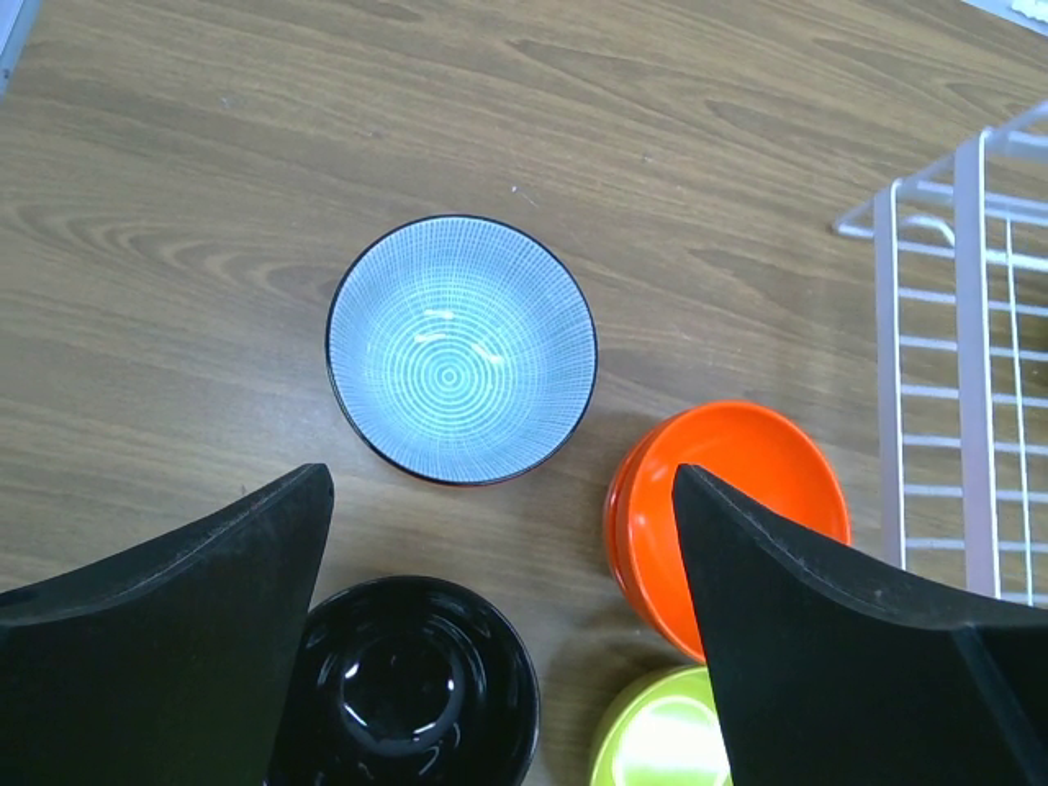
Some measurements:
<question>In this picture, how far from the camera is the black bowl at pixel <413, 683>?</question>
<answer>approx. 29.6 centimetres</answer>
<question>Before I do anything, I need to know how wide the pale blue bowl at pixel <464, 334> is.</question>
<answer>approx. 11.1 centimetres</answer>
